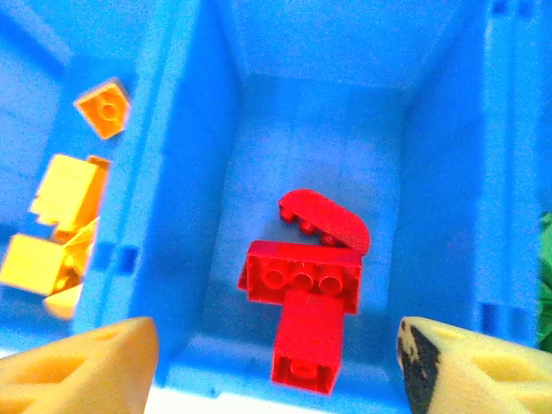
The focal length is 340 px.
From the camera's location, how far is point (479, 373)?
0.06 meters

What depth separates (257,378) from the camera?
17.8 cm

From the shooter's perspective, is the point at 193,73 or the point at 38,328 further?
the point at 38,328

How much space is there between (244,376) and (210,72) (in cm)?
16.7

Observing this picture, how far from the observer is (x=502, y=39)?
5.74 inches

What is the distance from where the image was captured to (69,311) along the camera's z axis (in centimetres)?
21.0

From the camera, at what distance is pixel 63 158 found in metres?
0.21

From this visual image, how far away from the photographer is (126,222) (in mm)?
140

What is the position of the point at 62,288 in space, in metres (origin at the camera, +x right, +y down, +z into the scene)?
(-0.137, 0.052, 0.220)

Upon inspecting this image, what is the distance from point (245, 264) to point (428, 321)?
0.14 meters

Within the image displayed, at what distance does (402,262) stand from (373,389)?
0.07 m

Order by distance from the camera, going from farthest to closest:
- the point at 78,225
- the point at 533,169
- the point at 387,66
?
the point at 387,66 → the point at 78,225 → the point at 533,169

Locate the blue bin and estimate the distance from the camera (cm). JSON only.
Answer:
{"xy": [159, 172], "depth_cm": 14.4}

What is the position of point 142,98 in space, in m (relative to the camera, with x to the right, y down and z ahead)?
(-0.058, -0.049, 0.151)

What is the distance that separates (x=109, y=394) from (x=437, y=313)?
5.37 inches

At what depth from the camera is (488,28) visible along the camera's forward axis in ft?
0.48

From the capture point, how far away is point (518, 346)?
0.07 m

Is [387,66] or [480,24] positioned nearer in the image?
[480,24]
